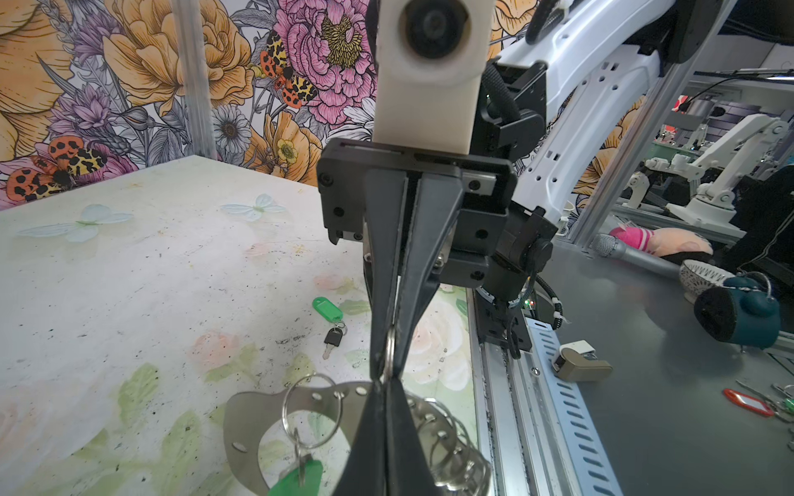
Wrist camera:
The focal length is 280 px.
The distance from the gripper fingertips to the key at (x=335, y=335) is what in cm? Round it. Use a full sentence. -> The straight-line distance between the gripper tips and the key at (x=335, y=335) is 26 centimeters.
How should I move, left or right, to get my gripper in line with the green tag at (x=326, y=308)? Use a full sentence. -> Horizontally, the green tag at (x=326, y=308) is offset from the gripper to the left.
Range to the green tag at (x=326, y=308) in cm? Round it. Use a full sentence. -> The distance between the camera and the green tag at (x=326, y=308) comes out to 37 centimeters.
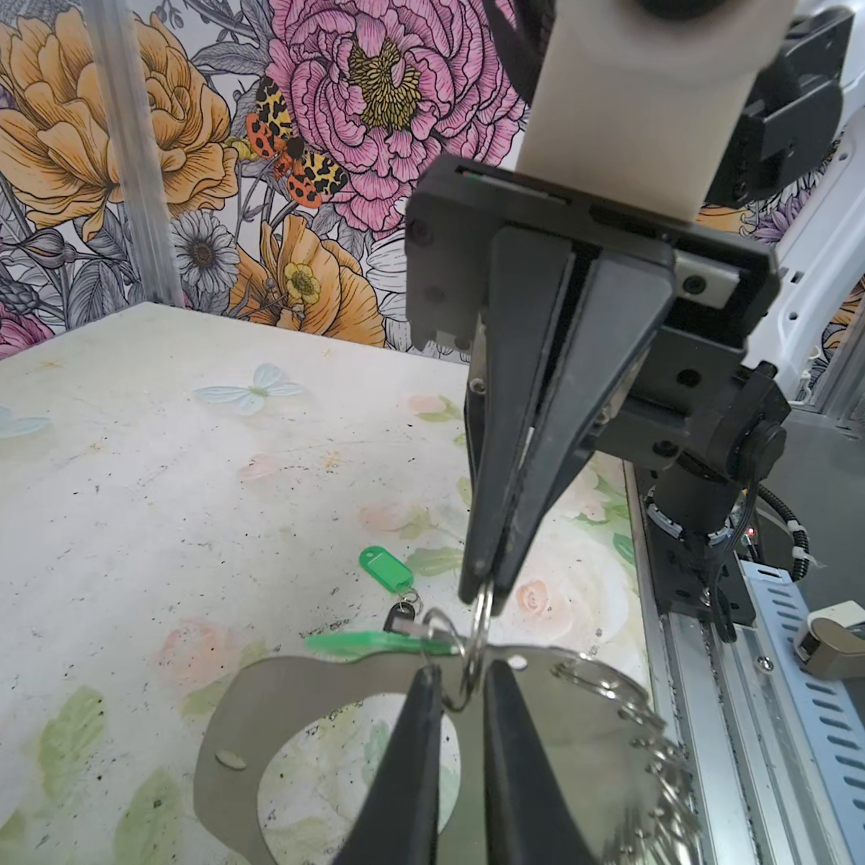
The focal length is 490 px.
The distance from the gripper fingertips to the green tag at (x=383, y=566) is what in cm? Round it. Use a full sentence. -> The straight-line distance between the gripper tips and the green tag at (x=383, y=566) is 29 centimeters.
